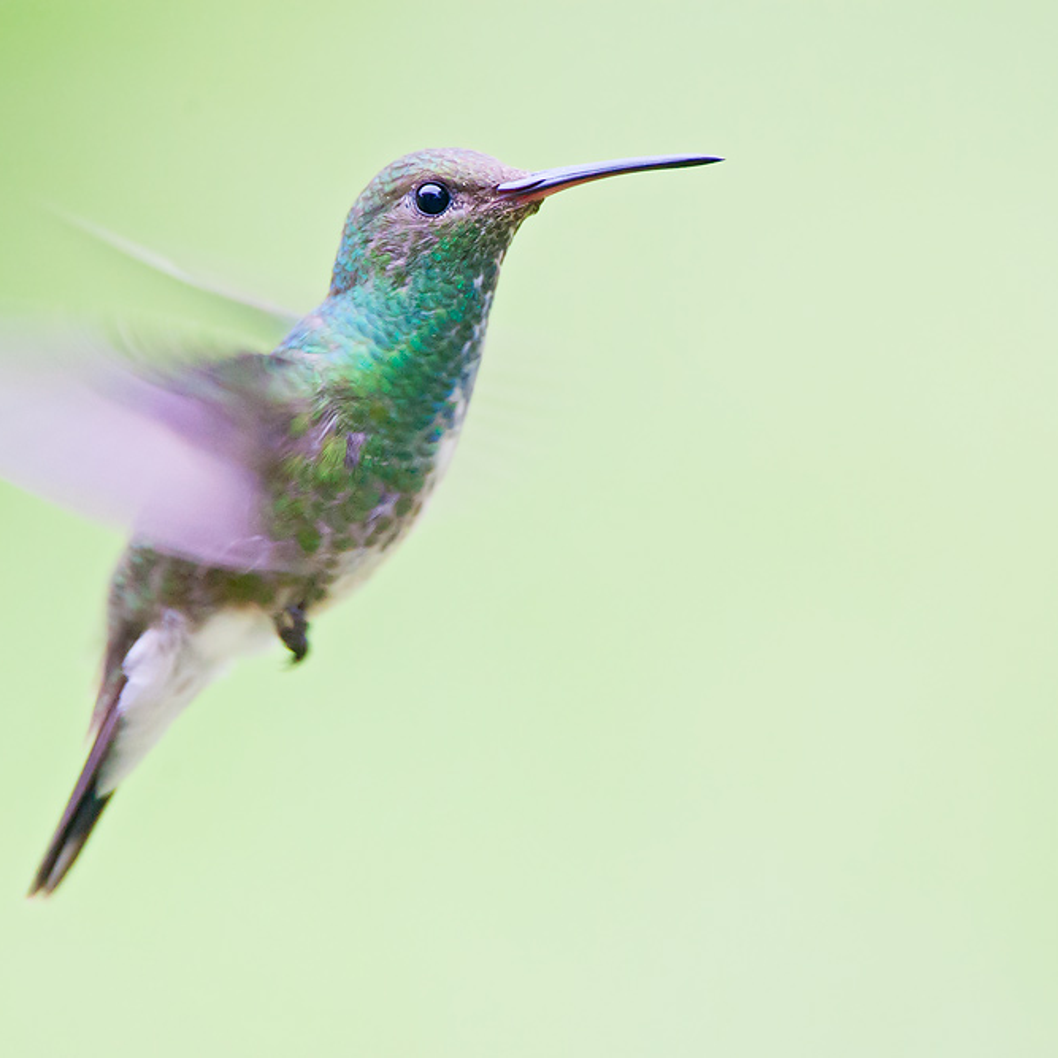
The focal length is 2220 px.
- How far from the camera would you say the hummingbird located at column 224, row 435 is?
[A] 190 millimeters
[B] 437 millimeters
[C] 288 millimeters
- [A]
- How far away does point column 138, row 655 sit from the point where this was shot?
[A] 91 millimeters
[B] 141 millimeters
[C] 58 millimeters
[D] 219 millimeters
- [D]
- What's the camera depth reading for point column 191, row 662?
[A] 133 millimeters
[B] 220 millimeters
- [B]
- In three-dimensional space, how far apart are the hummingbird located at column 224, row 435 and point column 138, row 655?
[A] 17 millimeters
[B] 25 millimeters
[C] 37 millimeters
[D] 56 millimeters
- [C]
- distance from camera to point column 386, row 511?
[A] 584 millimeters
[B] 989 millimeters
[C] 345 millimeters
[D] 204 millimeters
- [D]
- Could you estimate how far point column 168, row 606 is from the camera?
[A] 217 millimeters
[B] 58 millimeters
[C] 112 millimeters
- [A]
